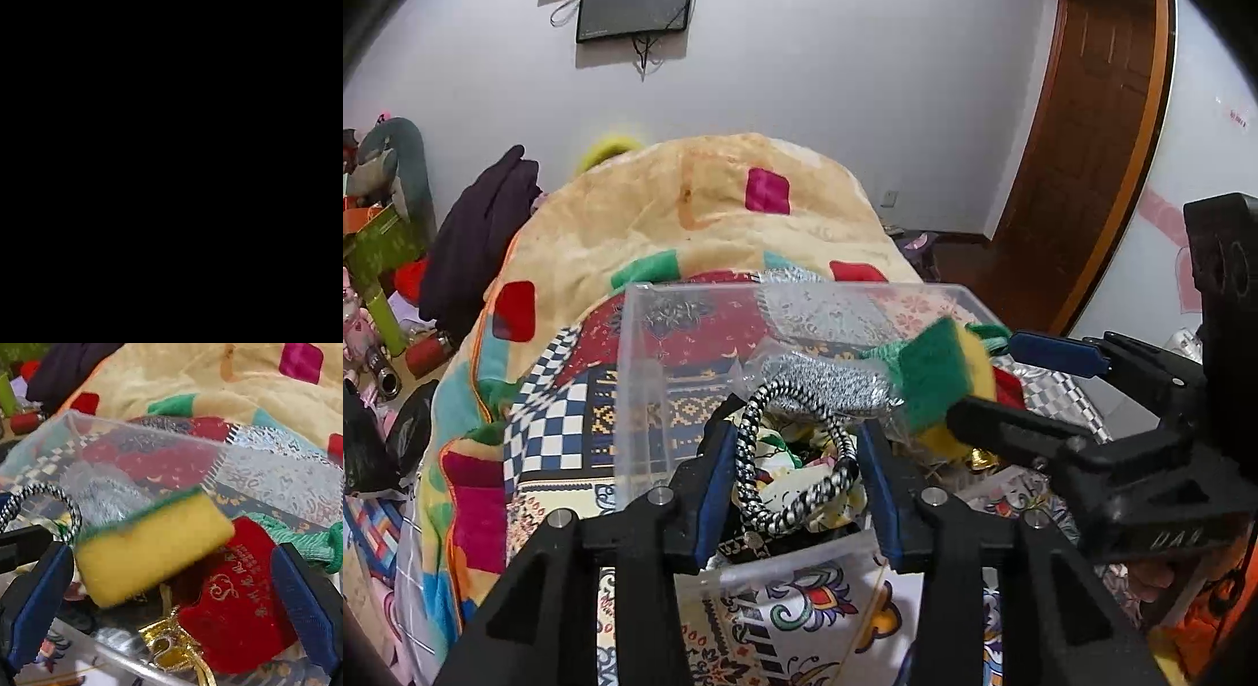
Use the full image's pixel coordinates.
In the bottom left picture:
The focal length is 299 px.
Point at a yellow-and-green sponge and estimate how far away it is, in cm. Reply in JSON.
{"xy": [152, 545], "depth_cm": 12.6}
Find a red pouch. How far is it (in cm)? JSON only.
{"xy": [242, 605], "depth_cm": 11.8}
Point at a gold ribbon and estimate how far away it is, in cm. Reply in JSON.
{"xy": [179, 649], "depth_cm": 10.9}
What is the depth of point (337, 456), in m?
0.390
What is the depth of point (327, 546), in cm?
13.8
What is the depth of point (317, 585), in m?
0.083
